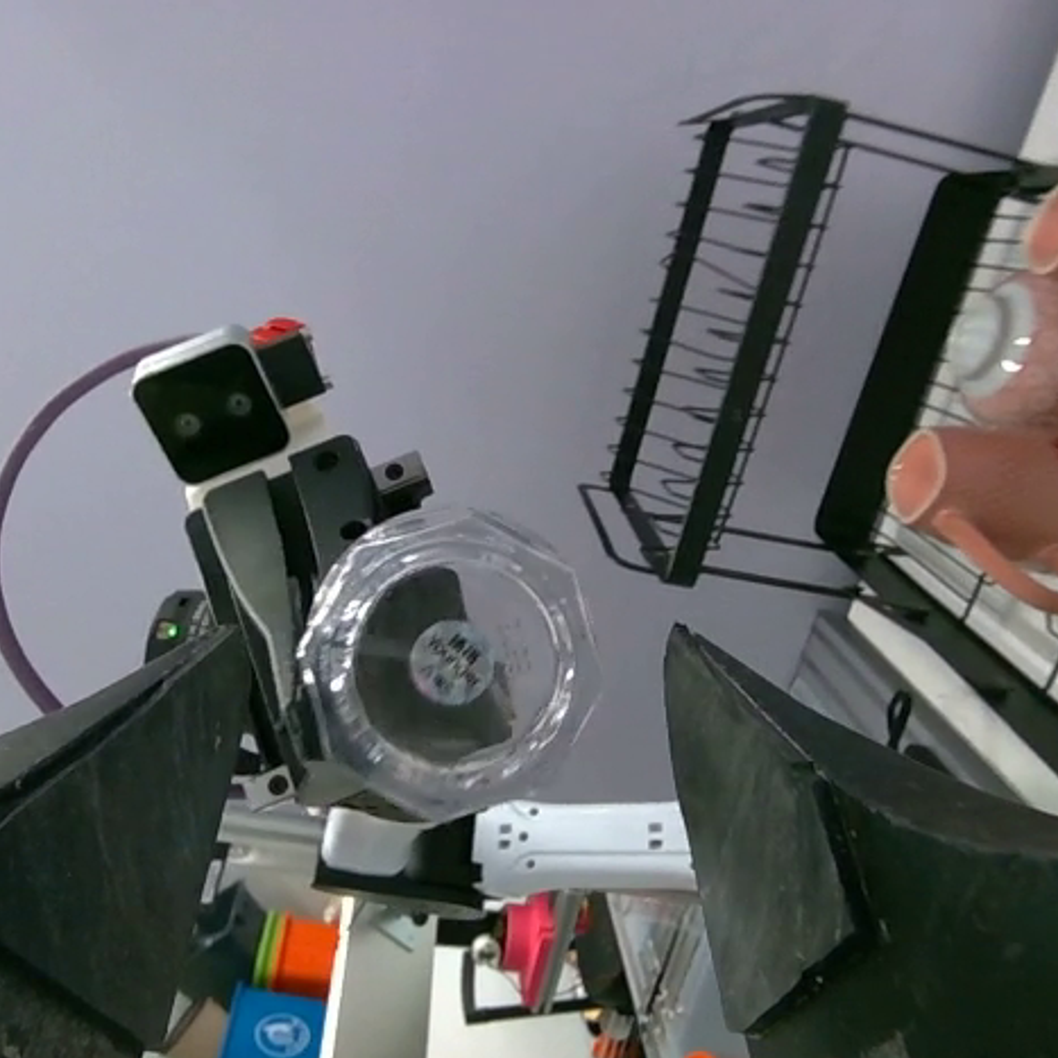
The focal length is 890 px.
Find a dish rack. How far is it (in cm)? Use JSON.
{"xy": [701, 379], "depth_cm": 73.2}
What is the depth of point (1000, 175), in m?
0.584
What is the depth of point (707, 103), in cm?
67.5
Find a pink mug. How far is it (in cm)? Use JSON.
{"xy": [1047, 499], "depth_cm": 46.2}
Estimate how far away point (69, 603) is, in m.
0.793
